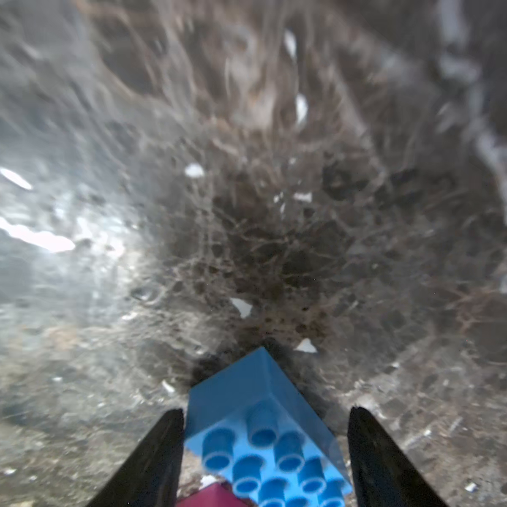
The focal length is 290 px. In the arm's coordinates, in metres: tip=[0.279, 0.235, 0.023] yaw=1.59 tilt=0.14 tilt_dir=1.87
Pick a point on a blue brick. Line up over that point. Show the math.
Blue brick: at (258, 437)
Going straight down, the gripper lands at: (263, 423)
Gap right in the image ≈ -0.002 m
Gap up in the image ≈ 0.003 m
Image right, in the arm's axes = (cos(yaw), sin(yaw)) = (cos(1.59), sin(1.59)) = (-0.019, 1.000)
Image up, in the arm's axes = (-sin(yaw), cos(yaw)) = (-1.000, -0.019)
Move = gap right · image right + gap up · image up = -0.002 · (-0.019, 1.000) + 0.003 · (-1.000, -0.019) = (-0.003, -0.002) m
Target = tip + move = (0.279, 0.235) + (-0.003, -0.002) = (0.276, 0.233) m
Distance to move = √((-0.003)² + (-0.002)²) = 0.004 m
Already lined up (within 0.02 m)? 0.004 < 0.02, so yes
